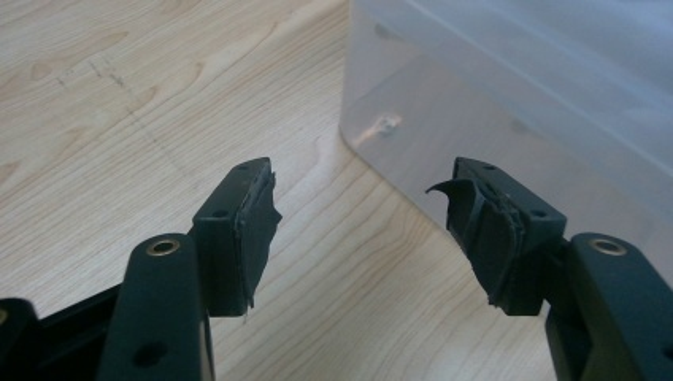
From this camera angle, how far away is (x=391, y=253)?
0.571 feet

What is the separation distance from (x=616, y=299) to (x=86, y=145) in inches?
9.26

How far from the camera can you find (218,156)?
195mm

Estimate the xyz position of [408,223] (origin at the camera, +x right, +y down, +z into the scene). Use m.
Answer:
(0.038, 0.017, 0.182)

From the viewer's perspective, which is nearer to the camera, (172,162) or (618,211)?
(618,211)

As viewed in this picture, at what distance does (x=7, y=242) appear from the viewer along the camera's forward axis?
0.539ft

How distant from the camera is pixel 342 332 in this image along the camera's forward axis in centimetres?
15.5

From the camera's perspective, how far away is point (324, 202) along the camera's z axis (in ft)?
0.607

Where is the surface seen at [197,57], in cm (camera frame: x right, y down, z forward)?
(-9.3, -8.9, 23.0)

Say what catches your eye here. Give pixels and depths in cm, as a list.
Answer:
- box wall (510, 96): 10.4 cm

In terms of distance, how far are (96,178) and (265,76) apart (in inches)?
4.53

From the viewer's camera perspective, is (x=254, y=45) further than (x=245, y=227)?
Yes

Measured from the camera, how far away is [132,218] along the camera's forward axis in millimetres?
174

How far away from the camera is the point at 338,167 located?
0.196m

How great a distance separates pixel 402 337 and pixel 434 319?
0.017 meters

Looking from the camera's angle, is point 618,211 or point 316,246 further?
point 316,246

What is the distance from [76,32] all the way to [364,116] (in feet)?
0.694

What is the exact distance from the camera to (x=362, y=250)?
0.174 meters
